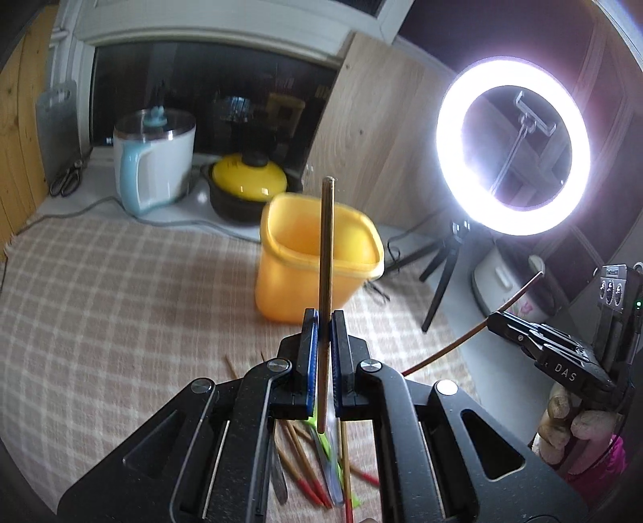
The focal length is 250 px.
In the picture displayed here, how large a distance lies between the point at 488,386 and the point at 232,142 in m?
0.813

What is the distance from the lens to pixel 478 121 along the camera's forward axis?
0.874ft

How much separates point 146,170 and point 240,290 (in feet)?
0.851

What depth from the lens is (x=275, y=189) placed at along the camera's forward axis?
425 millimetres

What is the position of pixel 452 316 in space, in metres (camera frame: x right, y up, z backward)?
(0.294, -0.138, -0.491)

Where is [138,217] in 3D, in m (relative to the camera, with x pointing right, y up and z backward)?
(-0.338, 0.070, -0.360)

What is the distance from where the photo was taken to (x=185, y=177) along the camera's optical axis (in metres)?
0.415

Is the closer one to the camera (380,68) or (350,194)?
(380,68)

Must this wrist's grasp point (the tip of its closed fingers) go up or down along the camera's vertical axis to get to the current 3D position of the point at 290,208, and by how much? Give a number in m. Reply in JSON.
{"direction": "up", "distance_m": 0.094}

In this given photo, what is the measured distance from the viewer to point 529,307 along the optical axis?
16.46 inches

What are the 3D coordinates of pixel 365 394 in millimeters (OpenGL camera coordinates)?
(14, -44, -69)

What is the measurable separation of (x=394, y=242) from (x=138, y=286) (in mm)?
570

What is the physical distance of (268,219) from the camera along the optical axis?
0.264 m

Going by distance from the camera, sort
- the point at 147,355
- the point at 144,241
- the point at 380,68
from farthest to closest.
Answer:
1. the point at 380,68
2. the point at 144,241
3. the point at 147,355

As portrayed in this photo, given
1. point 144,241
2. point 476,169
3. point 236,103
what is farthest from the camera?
point 236,103

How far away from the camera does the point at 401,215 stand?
643 millimetres

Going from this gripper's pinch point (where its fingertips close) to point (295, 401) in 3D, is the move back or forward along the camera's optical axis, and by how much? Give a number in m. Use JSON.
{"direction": "back", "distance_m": 0.066}

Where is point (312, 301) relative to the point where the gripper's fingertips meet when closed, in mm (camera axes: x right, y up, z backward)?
(-12, -21, -171)

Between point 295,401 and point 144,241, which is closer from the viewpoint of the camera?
point 295,401

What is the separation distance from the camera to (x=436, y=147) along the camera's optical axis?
298 millimetres

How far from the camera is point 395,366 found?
356 mm

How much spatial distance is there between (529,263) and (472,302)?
198 mm

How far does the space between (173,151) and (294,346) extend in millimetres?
412

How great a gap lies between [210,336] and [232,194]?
22.9cm

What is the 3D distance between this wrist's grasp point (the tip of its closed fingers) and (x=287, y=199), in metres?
0.206

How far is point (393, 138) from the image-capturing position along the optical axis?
1.619 feet

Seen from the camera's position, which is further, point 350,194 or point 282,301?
point 350,194
